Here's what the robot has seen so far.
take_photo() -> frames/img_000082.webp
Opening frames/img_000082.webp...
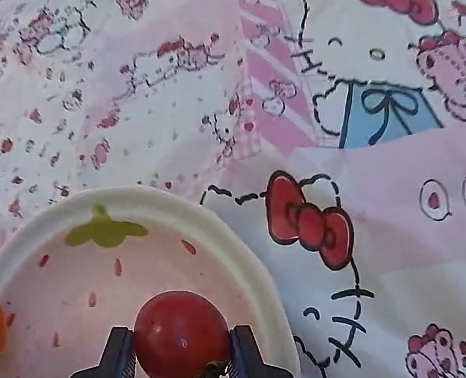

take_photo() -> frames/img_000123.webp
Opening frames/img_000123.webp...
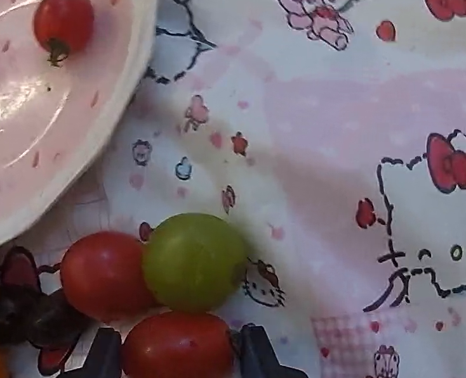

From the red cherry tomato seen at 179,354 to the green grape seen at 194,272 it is 2.5 cm.
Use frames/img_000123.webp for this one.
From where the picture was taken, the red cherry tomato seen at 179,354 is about 10.8 cm away.
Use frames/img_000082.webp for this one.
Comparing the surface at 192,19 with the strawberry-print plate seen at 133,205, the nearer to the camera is the strawberry-print plate seen at 133,205.
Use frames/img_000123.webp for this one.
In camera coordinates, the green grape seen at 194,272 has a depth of 11.5 cm.
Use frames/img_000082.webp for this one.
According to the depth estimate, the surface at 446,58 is 17.7 cm from the camera.
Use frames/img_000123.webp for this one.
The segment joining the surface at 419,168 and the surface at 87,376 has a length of 11.3 cm.
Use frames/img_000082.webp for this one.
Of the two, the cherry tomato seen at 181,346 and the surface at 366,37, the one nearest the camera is the cherry tomato seen at 181,346.
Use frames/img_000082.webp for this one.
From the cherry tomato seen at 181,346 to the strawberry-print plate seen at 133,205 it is 10.3 cm.
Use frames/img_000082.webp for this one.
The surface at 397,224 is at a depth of 15.3 cm.
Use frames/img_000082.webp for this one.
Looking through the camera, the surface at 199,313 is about 11.2 cm away.
